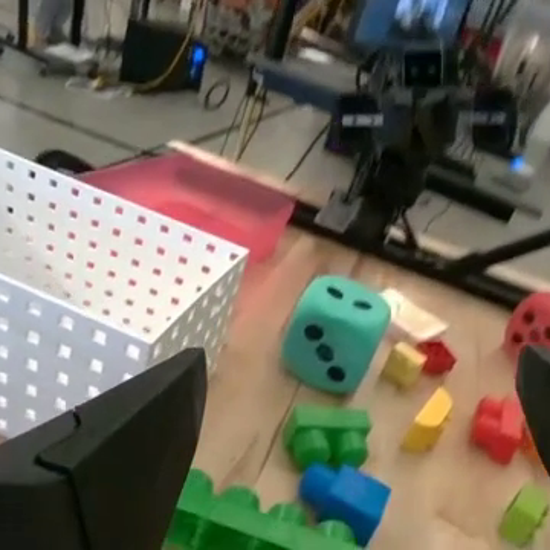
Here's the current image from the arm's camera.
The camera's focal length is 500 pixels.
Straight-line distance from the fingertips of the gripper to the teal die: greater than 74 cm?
No.
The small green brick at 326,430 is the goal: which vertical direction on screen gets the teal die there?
Down.
